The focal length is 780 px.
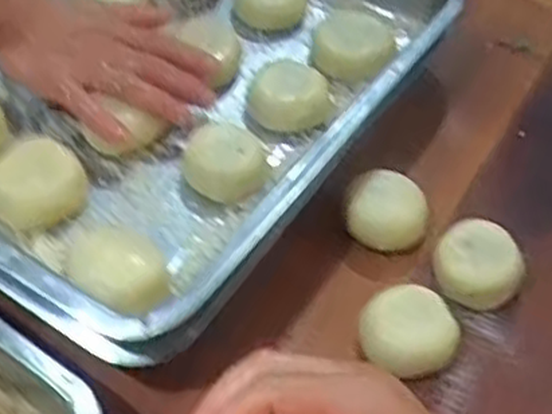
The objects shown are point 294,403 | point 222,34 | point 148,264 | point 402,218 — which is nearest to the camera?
point 294,403

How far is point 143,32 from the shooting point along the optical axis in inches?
20.74

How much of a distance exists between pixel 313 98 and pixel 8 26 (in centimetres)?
21.0

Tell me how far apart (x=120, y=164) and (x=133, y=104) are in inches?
1.64

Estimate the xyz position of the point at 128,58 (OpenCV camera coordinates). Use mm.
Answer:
(-99, -99, 519)

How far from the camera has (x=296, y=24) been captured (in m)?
0.63

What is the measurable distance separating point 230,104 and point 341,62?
9.2 centimetres

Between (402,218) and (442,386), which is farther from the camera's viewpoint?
(402,218)

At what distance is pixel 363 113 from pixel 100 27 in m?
0.18

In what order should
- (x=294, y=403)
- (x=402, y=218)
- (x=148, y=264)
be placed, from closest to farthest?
(x=294, y=403)
(x=148, y=264)
(x=402, y=218)

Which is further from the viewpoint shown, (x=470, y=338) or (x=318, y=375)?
(x=470, y=338)

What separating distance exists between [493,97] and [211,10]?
26.4cm

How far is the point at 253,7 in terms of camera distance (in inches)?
24.30

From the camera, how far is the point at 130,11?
0.53 metres

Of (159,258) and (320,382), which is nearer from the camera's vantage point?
(320,382)

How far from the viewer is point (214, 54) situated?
56.4 centimetres

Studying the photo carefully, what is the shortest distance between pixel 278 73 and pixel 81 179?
0.15 m

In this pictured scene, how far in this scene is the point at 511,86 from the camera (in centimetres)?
65.8

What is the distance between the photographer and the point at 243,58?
1.941ft

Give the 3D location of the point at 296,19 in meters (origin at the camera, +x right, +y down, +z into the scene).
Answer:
(0.016, -0.151, 0.627)

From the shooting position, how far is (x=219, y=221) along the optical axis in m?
0.49

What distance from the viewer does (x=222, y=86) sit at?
1.842ft

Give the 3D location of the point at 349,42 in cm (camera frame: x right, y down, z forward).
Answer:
(5.5, -12.2, 57.6)
